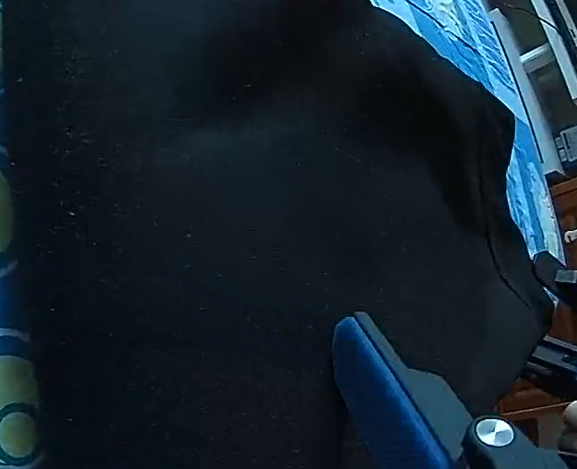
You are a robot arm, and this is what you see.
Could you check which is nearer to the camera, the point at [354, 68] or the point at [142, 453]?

The point at [142, 453], by the look of it.

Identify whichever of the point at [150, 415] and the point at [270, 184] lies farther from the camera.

It's the point at [270, 184].

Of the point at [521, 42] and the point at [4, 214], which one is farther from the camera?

That's the point at [521, 42].

